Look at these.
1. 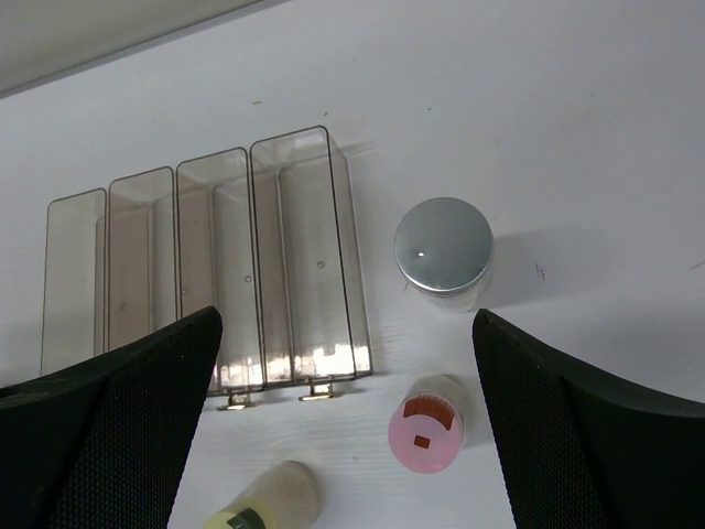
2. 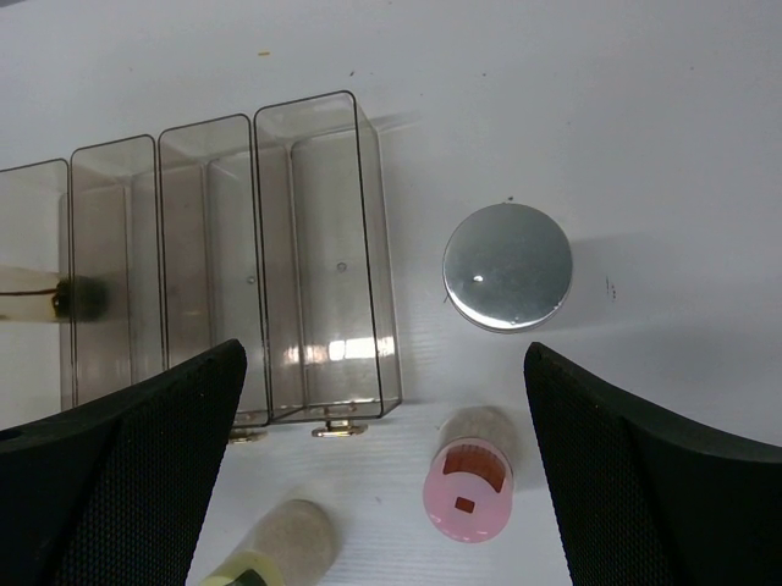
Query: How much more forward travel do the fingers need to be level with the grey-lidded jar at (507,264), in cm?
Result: 6.4 cm.
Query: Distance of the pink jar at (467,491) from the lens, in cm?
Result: 24.7 cm.
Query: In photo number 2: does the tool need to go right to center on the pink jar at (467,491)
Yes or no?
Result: Yes.
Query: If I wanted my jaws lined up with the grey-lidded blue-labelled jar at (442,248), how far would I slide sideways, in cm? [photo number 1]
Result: Right: 5.2 cm.
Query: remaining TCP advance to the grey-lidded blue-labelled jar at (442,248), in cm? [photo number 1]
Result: 8.7 cm.
